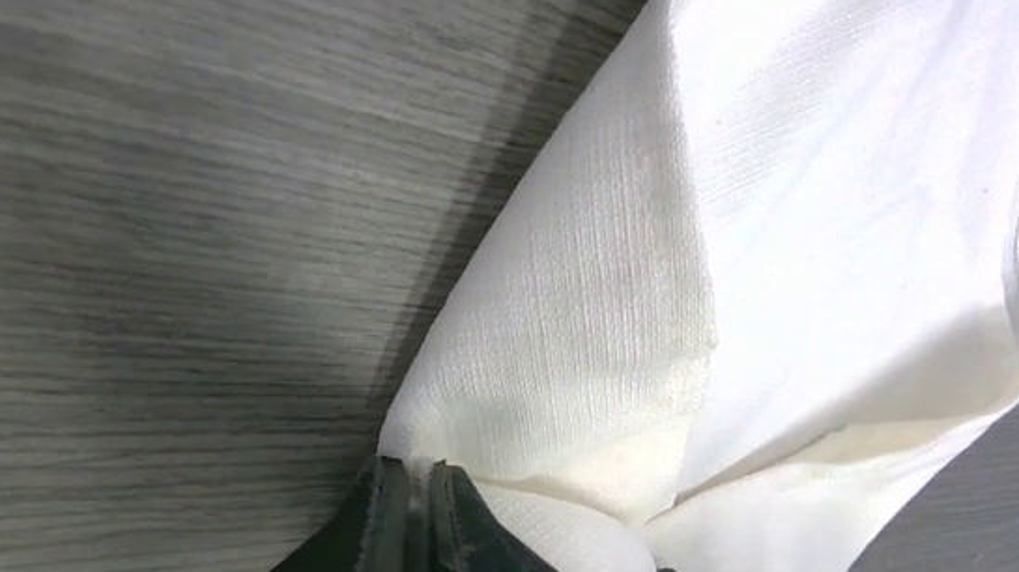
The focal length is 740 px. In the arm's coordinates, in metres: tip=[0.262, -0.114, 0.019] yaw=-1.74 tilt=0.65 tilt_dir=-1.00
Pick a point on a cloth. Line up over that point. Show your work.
Cloth: pixel (737, 316)
Going straight down, the gripper lands at: (402, 460)
Gap right in the picture: about 0.096 m
Gap up in the picture: about 0.015 m
Picture right, in the arm's axes = (cos(yaw), sin(yaw)) = (cos(-1.74), sin(-1.74)) = (-0.168, -0.986)
Picture up, in the arm's axes = (-sin(yaw), cos(yaw)) = (0.986, -0.168)
Move = gap right * picture right + gap up * picture up = 0.096 * (-0.168, -0.986) + 0.015 * (0.986, -0.168) = (-0.001, -0.097) m
Goal = tip + move = (0.262, -0.114) + (-0.001, -0.097) = (0.261, -0.211) m
Distance to move = sqrt((-0.001)^2 + (-0.097)^2) = 0.097 m
Lined up already (within 0.02 m)? 0.097 >= 0.02, so no
